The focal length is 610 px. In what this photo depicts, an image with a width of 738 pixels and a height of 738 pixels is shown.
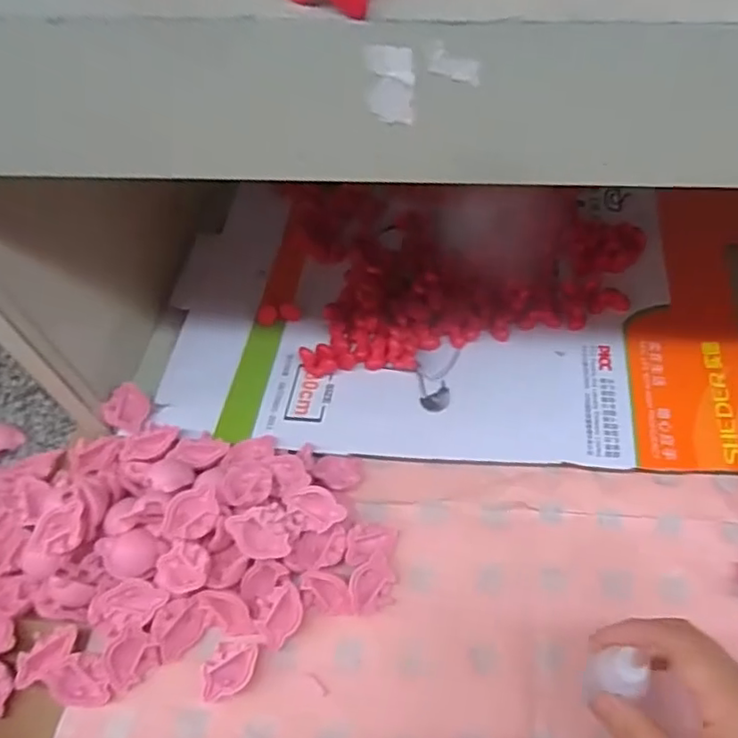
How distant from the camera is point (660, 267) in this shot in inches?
18.68

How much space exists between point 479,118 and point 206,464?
0.274 m

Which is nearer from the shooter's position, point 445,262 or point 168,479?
point 168,479

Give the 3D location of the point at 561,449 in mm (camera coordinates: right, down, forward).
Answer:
(132, 56, 397)

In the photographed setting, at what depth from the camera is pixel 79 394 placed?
43.4cm

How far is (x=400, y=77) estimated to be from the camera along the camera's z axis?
0.223 m

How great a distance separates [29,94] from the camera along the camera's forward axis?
0.925ft

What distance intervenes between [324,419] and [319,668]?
0.164m

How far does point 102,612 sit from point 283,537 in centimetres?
11.2

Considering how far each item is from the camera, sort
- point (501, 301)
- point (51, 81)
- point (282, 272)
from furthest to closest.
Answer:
point (282, 272)
point (501, 301)
point (51, 81)

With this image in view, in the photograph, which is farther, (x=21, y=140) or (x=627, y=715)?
(x=21, y=140)

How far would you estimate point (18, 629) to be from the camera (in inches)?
14.98

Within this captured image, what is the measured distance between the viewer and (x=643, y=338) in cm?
44.2

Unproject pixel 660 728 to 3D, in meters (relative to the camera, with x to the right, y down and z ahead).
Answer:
(0.128, 0.159, 0.238)

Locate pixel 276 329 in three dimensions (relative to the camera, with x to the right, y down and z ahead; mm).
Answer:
(-66, -28, 492)

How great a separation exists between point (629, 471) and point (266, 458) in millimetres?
239

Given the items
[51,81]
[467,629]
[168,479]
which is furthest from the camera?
[168,479]

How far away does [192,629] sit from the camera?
36.8cm

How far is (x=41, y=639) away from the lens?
0.373m

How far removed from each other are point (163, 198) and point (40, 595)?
0.289 metres

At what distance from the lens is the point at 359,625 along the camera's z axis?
0.356m

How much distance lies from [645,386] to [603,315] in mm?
71

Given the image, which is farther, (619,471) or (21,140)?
(619,471)
